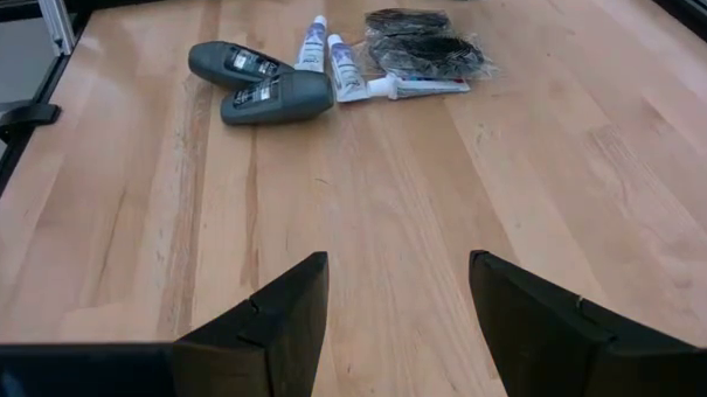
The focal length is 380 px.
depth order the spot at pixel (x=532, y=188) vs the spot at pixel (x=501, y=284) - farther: The spot at pixel (x=532, y=188)
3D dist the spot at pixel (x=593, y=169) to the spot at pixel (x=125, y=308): 37.8 centimeters
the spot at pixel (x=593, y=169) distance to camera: 31.1 centimeters
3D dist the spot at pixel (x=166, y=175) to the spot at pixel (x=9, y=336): 15.7 centimeters
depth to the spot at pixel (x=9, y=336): 26.5 centimeters
